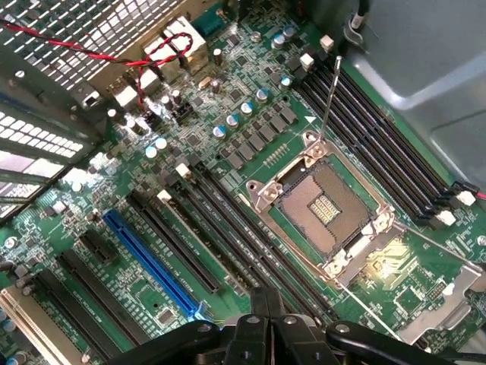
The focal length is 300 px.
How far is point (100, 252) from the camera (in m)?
0.201
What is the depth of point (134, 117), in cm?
21.7
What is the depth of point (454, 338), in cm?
21.8
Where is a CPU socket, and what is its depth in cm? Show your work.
Pixel: (331, 204)
Edges: (284, 168), (368, 255)
Apparent span = √((368 - 284)² + (255 - 168)²) = 121 px
Real span ≈ 8.4 cm
Depth = focal length × real span / apparent span = 300 × 8.4 / 121 = 20.8 cm
